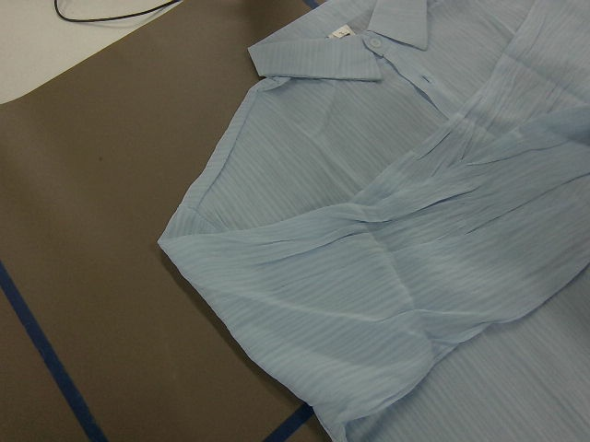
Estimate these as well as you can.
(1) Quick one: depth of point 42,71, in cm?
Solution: 57.5 cm.
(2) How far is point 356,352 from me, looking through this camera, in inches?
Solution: 12.7 in.
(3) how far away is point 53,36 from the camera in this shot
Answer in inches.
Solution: 23.7 in.
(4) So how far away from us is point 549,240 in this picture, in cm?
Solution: 35.4 cm.
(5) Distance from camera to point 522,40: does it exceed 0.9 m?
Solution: No.
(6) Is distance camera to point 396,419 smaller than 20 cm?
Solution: No.
